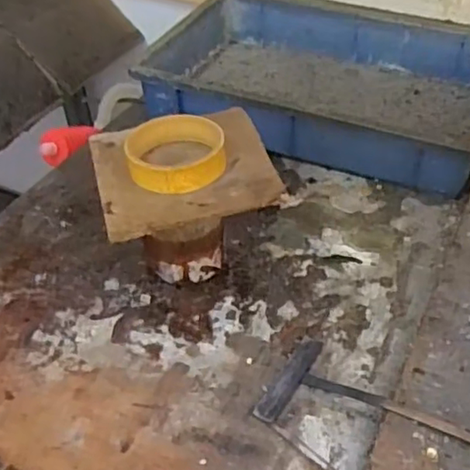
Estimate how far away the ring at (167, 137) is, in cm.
54.0
